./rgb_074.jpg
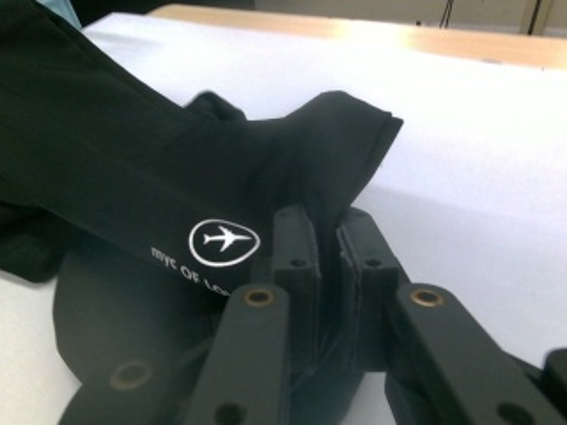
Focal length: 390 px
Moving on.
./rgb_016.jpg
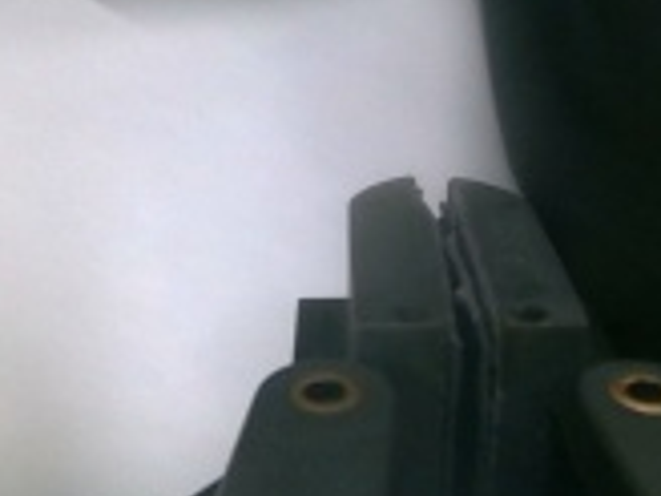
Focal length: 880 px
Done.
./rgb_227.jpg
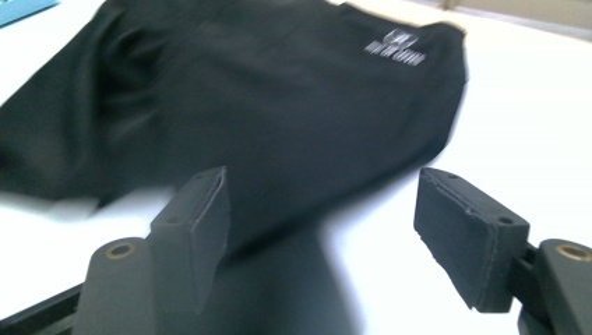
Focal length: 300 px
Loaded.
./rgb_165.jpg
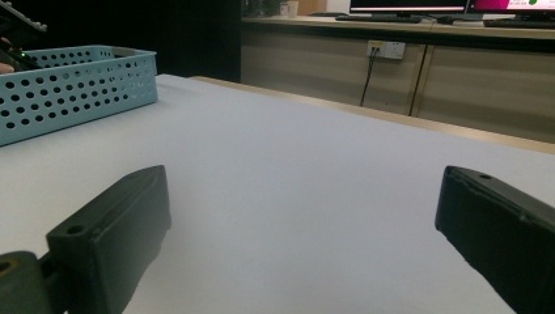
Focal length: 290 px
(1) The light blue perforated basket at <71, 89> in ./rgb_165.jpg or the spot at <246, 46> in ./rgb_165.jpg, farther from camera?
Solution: spot at <246, 46> in ./rgb_165.jpg
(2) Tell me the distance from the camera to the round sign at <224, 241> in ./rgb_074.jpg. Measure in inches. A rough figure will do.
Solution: 5
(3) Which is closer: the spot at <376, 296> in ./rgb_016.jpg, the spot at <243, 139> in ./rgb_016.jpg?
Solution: spot at <376, 296> in ./rgb_016.jpg
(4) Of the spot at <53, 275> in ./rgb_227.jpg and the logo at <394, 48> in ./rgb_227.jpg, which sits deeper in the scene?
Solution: logo at <394, 48> in ./rgb_227.jpg
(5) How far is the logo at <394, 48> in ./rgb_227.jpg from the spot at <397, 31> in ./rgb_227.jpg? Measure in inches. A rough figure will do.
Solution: 1
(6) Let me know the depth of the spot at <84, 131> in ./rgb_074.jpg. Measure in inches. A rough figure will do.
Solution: 8
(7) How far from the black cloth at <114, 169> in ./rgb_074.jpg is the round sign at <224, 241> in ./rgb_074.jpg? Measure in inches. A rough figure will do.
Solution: 3
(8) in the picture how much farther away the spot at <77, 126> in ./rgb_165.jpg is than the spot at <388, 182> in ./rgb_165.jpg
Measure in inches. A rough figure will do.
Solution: 5
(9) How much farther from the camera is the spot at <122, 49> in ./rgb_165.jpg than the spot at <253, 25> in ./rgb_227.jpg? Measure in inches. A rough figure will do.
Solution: 9
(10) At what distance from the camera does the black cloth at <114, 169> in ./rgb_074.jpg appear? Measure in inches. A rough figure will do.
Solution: 7
